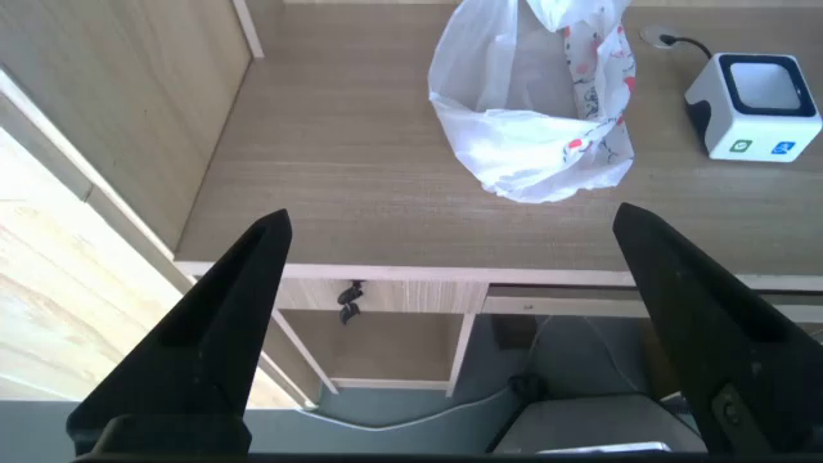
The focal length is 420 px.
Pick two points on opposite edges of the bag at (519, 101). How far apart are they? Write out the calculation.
Real size ≈ 21.6 cm
Endpoints: (431, 101), (628, 101)
Size in pixels = 628 - 431 = 197 px
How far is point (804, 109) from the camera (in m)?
0.457
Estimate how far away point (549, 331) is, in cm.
112.9
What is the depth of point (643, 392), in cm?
104.8
